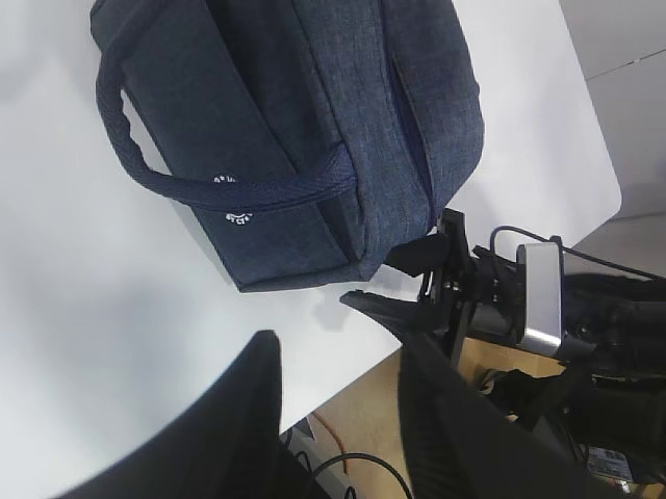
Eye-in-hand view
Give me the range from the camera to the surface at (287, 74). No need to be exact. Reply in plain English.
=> Maybe 24 cm.
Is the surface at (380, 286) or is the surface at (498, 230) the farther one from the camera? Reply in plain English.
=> Probably the surface at (498, 230).
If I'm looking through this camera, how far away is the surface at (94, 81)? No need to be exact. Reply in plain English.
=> 34 cm.
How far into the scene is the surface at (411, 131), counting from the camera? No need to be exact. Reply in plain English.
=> Its depth is about 26 cm.
